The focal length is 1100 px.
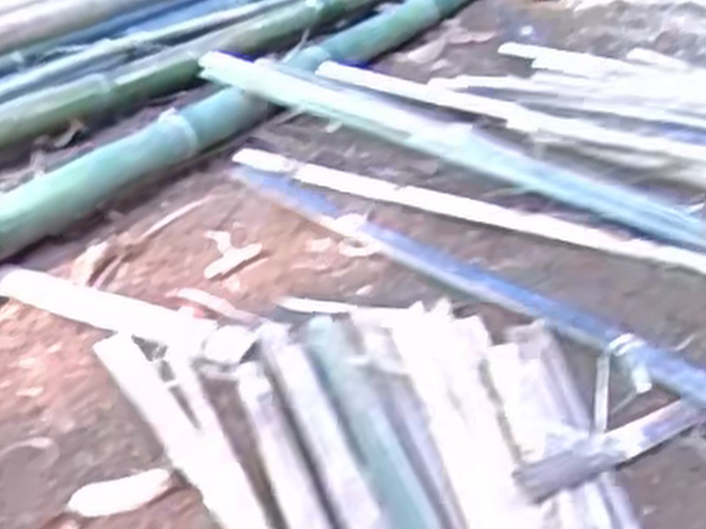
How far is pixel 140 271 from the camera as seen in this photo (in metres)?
1.28

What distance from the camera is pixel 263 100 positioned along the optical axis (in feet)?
5.44

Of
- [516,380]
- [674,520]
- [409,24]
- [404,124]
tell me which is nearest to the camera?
[674,520]

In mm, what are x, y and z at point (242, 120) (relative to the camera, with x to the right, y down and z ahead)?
(-168, -220, 1664)

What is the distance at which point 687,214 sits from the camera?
1395mm

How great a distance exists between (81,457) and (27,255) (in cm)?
34.9

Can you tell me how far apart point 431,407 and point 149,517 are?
27.4 cm

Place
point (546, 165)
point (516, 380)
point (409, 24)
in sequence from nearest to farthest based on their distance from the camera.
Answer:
1. point (516, 380)
2. point (546, 165)
3. point (409, 24)

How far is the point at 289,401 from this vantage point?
102.9 centimetres

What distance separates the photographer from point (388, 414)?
1.01 m

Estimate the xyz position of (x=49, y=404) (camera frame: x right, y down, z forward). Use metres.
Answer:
(-0.294, 0.136, 1.064)

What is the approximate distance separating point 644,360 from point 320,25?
1.18m

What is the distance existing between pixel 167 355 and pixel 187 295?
0.428 ft

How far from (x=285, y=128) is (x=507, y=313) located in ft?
2.00

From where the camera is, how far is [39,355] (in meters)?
1.14

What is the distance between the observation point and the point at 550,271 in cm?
128.1

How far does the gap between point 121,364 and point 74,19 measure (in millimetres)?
846

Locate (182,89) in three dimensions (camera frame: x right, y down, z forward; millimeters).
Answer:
(-267, -274, 1711)

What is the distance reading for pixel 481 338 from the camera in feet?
3.72

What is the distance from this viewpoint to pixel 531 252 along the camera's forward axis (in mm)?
1322

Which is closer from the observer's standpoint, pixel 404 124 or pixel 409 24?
pixel 404 124

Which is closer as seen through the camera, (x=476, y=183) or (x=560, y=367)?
(x=560, y=367)

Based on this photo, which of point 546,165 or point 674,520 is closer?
point 674,520
